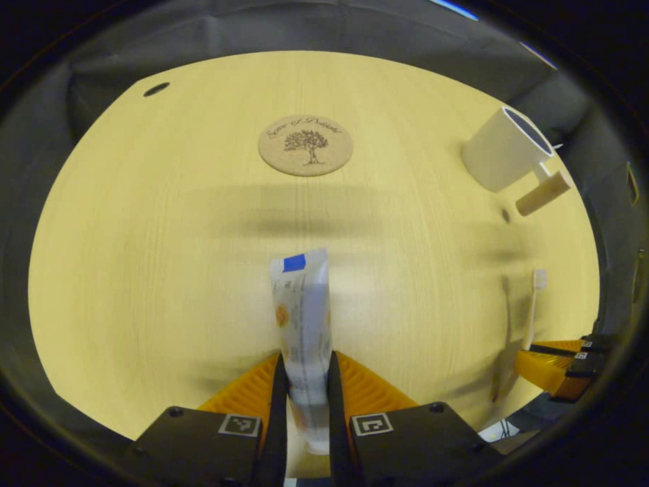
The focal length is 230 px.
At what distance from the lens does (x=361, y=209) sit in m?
0.209

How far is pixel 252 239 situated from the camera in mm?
188

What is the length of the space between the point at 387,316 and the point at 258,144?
0.762 ft

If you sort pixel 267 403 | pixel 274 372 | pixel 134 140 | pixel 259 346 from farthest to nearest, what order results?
pixel 134 140 → pixel 259 346 → pixel 274 372 → pixel 267 403

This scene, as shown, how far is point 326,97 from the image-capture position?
26.7cm

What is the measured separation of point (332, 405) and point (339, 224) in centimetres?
15.9

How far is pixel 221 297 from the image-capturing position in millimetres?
167

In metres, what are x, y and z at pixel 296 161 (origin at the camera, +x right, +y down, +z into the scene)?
(-0.028, -0.096, 0.219)

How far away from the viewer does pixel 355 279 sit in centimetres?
18.6

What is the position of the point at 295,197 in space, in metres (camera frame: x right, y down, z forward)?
(-0.027, -0.048, 0.208)

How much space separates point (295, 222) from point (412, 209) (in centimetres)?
11.6

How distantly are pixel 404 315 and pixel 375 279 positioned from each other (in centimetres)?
4.5

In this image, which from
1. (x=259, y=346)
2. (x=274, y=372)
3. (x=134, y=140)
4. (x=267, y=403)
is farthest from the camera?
(x=134, y=140)

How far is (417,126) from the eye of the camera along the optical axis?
26.9 centimetres

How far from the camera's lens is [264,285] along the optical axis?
174mm

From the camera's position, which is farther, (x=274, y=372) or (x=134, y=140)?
(x=134, y=140)

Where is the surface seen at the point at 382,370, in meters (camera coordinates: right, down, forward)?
(0.051, 0.121, 0.163)

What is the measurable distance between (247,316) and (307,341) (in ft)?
0.241

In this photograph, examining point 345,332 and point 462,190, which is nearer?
point 345,332

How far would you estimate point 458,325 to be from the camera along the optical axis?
18.1 cm

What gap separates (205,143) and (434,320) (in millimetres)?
319

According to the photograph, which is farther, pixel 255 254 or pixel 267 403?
pixel 255 254

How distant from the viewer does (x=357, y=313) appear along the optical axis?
0.177 meters
